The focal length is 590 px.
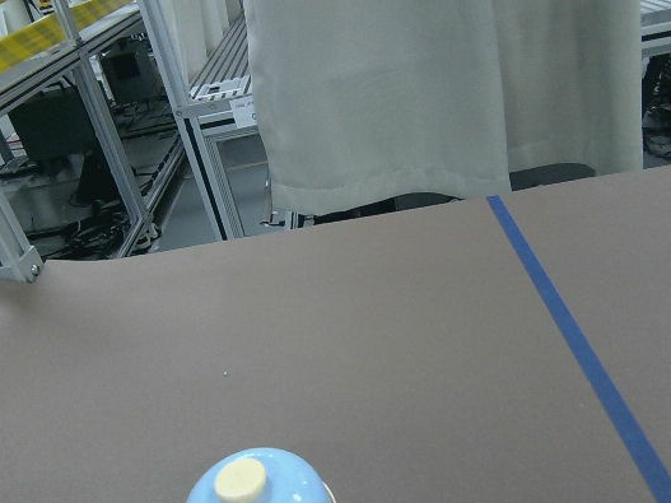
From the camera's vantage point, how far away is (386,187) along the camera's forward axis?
1088 millimetres

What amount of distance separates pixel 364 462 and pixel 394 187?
2.797 feet

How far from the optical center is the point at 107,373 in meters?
0.363

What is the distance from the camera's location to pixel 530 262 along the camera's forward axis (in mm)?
383

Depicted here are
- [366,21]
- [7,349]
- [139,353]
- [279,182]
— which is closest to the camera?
[139,353]

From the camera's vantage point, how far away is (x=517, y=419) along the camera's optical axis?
27.6cm

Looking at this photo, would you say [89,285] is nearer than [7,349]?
No

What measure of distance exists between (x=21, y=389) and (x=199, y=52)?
1.039 metres

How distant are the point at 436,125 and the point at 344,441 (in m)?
0.806

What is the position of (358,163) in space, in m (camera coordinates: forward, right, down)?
(1.057, 0.040, -0.156)

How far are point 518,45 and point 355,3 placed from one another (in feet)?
0.880

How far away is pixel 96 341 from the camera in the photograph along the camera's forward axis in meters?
0.394

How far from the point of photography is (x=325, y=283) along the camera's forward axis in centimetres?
40.7

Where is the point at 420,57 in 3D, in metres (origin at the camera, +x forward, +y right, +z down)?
(0.960, 0.136, -0.309)

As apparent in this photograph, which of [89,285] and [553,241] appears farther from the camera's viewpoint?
[89,285]

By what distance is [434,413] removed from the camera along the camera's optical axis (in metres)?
0.289

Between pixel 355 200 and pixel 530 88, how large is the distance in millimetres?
346

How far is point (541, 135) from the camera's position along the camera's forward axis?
3.476 feet

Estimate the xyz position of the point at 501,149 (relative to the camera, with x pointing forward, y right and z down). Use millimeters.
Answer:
(981, 270, -166)

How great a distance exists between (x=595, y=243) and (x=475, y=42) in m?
0.605

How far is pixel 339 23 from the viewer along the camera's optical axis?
942 mm

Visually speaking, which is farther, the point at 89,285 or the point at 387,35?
the point at 387,35

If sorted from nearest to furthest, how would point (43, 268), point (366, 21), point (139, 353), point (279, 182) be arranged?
point (139, 353) < point (43, 268) < point (366, 21) < point (279, 182)
